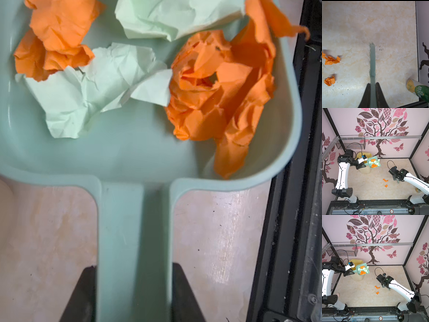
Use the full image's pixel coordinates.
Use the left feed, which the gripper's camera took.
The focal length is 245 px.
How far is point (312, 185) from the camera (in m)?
0.383
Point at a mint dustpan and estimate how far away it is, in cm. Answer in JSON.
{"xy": [114, 154], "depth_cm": 12.7}
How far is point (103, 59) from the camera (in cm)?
13.1
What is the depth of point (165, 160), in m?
0.127
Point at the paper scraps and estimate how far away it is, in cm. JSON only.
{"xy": [216, 96], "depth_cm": 12.5}
